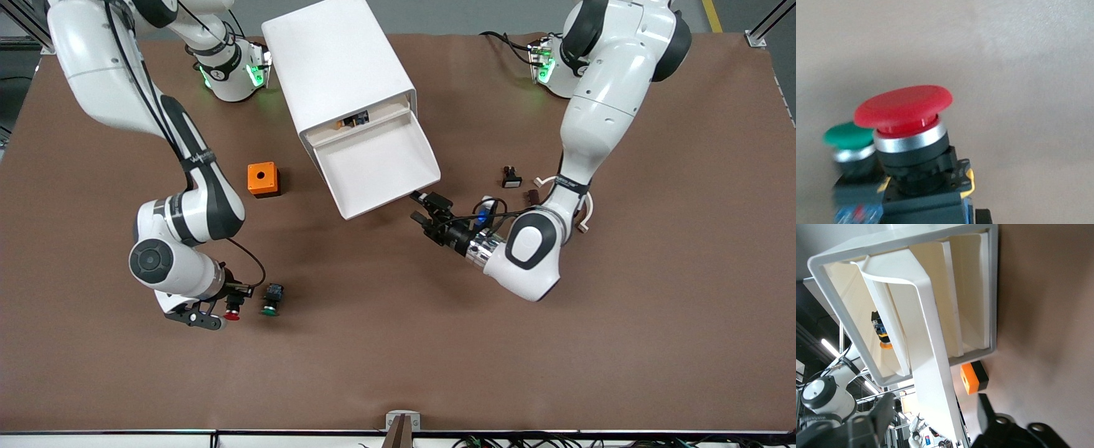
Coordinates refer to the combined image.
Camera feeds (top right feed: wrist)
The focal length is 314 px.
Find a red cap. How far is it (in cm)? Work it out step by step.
Position in the image: (905, 107)
Edges: (858, 125), (951, 98)
Size in the image = √((951 − 858)² + (125 − 98)²) = 97 px
Real size ≈ 3.8 cm
Distance = focal length × real size ÷ size in the image = 314 × 3.8 ÷ 97 = 12.3 cm
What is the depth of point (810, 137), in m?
0.234
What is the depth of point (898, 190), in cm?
12.9
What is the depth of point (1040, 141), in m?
0.239
